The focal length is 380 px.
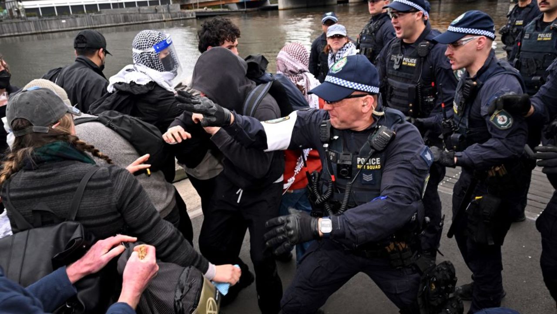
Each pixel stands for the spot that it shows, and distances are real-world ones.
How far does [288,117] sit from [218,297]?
1.19 metres

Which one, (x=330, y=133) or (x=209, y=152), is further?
(x=209, y=152)

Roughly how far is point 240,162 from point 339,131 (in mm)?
664

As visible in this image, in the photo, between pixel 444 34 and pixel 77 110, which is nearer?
pixel 77 110

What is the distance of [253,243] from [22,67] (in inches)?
1041

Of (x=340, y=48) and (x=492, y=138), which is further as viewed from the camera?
(x=340, y=48)

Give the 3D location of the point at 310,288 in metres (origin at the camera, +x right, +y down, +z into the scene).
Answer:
(0.20, 0.79, 2.30)

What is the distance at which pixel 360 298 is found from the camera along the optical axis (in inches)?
121

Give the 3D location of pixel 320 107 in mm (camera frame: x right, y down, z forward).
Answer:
(388, -456, 3529)

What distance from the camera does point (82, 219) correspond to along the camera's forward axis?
167 centimetres

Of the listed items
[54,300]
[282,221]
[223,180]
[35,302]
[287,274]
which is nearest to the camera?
[35,302]

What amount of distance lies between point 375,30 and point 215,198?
14.4 ft

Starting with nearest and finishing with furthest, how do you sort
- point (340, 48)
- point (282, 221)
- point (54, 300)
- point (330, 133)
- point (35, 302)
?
1. point (35, 302)
2. point (54, 300)
3. point (282, 221)
4. point (330, 133)
5. point (340, 48)

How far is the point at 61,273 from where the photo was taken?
1.48 meters

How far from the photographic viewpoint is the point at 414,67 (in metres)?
3.77

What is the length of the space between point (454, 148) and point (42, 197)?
279 cm

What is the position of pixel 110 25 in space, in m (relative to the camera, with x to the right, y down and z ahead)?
(-17.63, -13.83, 40.19)

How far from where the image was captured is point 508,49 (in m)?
7.28

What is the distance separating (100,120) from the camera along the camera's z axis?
7.64 ft

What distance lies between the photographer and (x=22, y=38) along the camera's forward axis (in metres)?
35.3

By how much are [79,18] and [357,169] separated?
1744 inches

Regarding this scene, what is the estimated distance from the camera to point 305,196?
3.04 meters

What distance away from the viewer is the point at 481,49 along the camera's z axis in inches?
111
